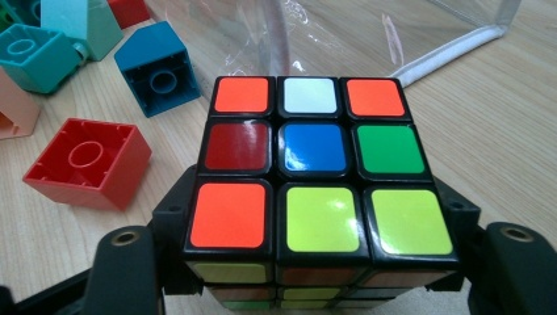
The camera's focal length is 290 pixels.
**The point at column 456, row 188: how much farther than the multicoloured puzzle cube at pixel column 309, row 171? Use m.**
0.061

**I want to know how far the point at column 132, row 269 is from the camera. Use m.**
0.056

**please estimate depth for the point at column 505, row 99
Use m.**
0.161

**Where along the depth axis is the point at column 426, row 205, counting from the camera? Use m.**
0.062

